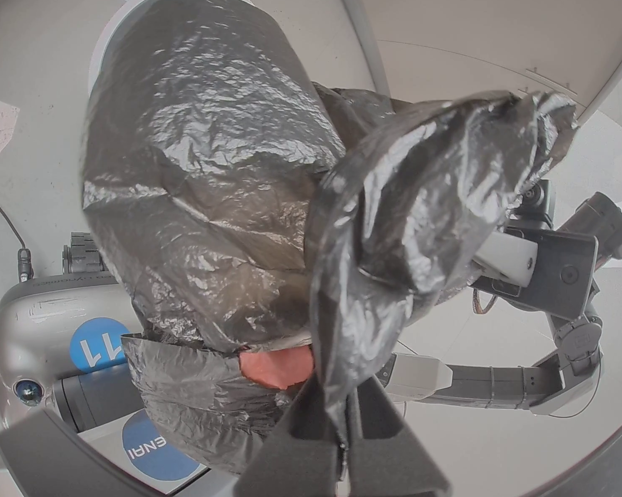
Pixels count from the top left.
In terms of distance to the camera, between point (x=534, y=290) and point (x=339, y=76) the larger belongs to point (x=339, y=76).
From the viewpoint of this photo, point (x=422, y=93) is 62.9 cm away.
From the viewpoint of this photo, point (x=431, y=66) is 48.7 cm away.
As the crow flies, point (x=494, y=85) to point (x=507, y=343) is 89.7 cm.
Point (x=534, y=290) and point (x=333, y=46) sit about 83.0 cm from each other.
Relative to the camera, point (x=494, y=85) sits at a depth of 39.5 cm.
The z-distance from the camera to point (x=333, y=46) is 54.5 cm.
